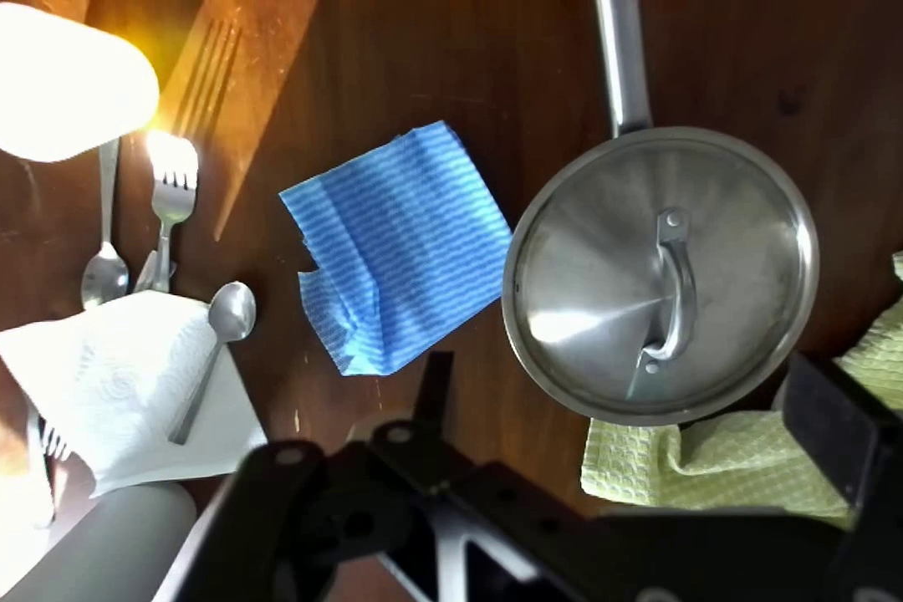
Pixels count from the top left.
Prompt: How wide should I open the fingers to get around the silver lid at <586, 277>? Answer in a sentence.
Response: In reality, the silver lid at <586, 277> is 18.9 cm wide.

Prompt: Let's figure out how wide the blue cloth at <407, 252> is. Answer in a sentence.
Response: The real width of the blue cloth at <407, 252> is roughly 16.0 cm.

Prompt: Which is closer to the camera if you compare the blue cloth at <407, 252> and the silver lid at <586, 277>? Answer in a sentence.
Response: Of the blue cloth at <407, 252> and the silver lid at <586, 277>, the camera is closer to the silver lid.

